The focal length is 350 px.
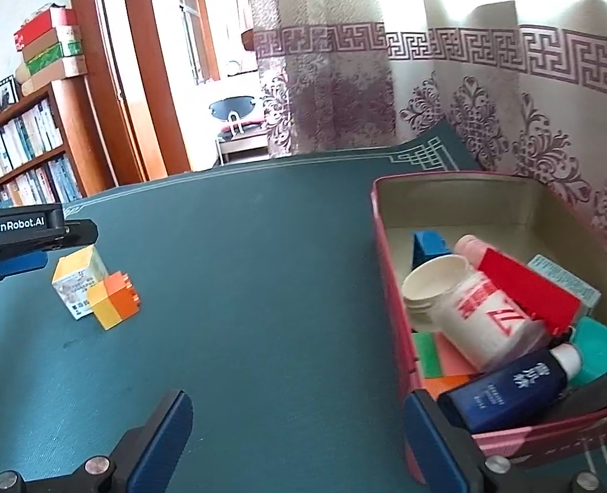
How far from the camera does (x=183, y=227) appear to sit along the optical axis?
40.5 cm

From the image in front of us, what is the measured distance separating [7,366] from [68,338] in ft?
0.299

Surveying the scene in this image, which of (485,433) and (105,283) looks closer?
(485,433)

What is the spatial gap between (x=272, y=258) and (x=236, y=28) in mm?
4799

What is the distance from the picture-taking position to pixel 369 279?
28.2 centimetres

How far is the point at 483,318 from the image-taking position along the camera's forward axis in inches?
5.74

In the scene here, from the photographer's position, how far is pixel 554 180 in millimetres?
260

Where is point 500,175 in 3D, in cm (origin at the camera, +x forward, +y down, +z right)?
(29.7, -7.7, 19.1)

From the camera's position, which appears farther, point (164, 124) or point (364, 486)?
point (164, 124)

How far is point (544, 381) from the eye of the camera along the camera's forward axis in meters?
0.122

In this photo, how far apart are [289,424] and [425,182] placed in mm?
240

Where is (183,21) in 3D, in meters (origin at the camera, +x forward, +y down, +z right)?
(2.489, -2.069, -1.029)

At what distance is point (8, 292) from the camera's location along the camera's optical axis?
0.368m

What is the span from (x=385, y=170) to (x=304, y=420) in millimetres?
365

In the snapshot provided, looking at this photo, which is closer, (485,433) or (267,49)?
(485,433)

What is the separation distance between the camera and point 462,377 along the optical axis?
15.3 centimetres

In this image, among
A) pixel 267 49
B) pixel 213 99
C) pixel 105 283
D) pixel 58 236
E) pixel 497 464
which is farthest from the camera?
pixel 213 99

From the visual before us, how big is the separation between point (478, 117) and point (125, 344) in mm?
481

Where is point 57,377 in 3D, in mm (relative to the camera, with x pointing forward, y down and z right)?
(231, 105, -217)

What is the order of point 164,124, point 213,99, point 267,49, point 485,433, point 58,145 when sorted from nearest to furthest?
point 485,433 < point 267,49 < point 58,145 < point 164,124 < point 213,99

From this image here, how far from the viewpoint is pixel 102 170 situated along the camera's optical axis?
125.9 cm

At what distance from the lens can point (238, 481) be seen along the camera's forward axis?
154 millimetres

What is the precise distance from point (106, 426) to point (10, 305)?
0.299 meters
